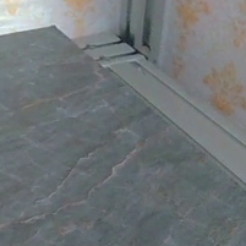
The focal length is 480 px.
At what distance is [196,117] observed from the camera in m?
0.403

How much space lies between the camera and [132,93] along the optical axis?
38.5 centimetres

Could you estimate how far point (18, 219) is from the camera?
25.5cm

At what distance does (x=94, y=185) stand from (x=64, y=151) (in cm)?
4.0

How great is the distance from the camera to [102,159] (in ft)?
1.011

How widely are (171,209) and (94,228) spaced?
46 millimetres

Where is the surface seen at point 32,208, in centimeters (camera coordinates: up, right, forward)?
(-4.8, -5.1, 26.4)

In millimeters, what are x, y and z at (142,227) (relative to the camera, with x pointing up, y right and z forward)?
(-56, 10, 259)

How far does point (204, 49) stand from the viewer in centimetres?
47.3

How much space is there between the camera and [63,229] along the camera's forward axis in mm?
251

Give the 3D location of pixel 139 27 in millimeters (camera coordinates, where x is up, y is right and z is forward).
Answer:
(98, 16, 523)

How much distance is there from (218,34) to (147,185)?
212mm

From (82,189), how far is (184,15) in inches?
10.42

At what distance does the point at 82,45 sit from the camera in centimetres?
50.3

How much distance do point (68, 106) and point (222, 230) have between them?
15.6cm

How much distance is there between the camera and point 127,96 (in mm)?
382

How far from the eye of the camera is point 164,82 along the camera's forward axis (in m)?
0.447
